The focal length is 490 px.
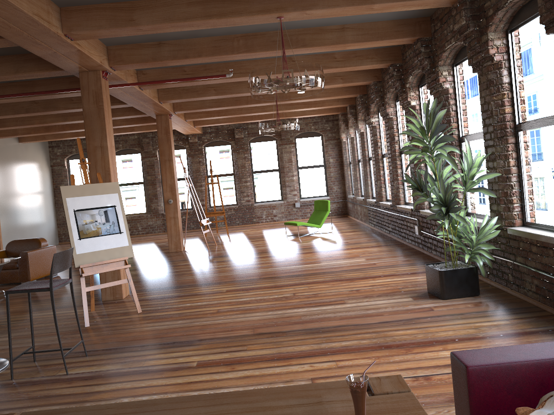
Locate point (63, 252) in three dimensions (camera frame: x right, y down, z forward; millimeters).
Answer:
(-1783, 376, 4114)

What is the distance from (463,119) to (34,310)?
6.15m

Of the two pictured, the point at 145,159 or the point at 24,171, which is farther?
the point at 145,159

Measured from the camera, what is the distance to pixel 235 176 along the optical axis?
15851mm

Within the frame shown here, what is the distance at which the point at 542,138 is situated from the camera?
454cm

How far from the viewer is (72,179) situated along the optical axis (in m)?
5.74

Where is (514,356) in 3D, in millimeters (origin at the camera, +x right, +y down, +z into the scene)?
(971, 608, 2038)

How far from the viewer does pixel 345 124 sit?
13.9 meters

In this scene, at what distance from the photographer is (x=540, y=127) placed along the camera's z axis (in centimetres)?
454

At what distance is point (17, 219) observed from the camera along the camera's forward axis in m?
13.4

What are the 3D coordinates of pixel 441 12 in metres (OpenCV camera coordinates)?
(2.07, -2.46, 6.08)

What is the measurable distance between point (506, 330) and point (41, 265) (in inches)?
306

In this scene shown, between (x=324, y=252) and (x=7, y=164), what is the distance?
924cm

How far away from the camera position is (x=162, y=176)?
35.8ft

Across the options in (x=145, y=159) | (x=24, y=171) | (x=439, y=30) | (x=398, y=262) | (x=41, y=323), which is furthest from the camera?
(x=145, y=159)

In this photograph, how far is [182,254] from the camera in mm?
10481

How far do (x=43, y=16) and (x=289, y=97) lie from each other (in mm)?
2621

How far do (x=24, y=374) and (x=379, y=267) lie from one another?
4699 mm

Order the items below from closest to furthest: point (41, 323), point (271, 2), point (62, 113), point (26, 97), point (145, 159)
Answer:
point (271, 2) < point (41, 323) < point (26, 97) < point (62, 113) < point (145, 159)

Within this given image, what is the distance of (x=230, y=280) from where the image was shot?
720 cm

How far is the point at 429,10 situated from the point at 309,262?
4173 mm

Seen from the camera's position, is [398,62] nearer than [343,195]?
Yes

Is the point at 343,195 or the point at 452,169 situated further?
the point at 343,195
